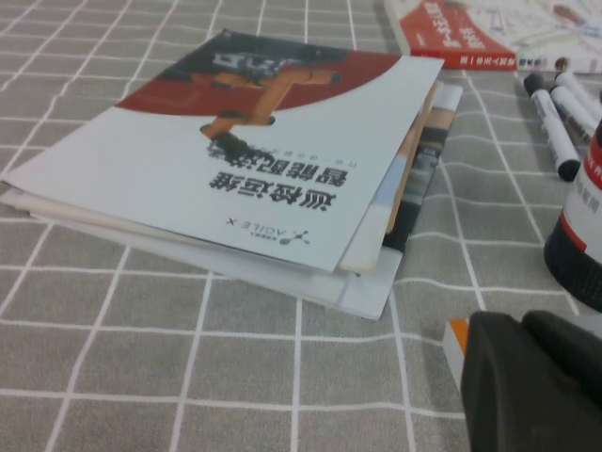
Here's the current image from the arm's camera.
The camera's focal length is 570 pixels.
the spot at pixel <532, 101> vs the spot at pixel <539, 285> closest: the spot at pixel <539, 285>
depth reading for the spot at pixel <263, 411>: 24.4 cm
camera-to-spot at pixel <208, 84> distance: 46.0 cm
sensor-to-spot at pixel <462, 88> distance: 48.9 cm
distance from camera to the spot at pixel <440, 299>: 29.7 cm
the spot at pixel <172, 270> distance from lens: 30.7 cm
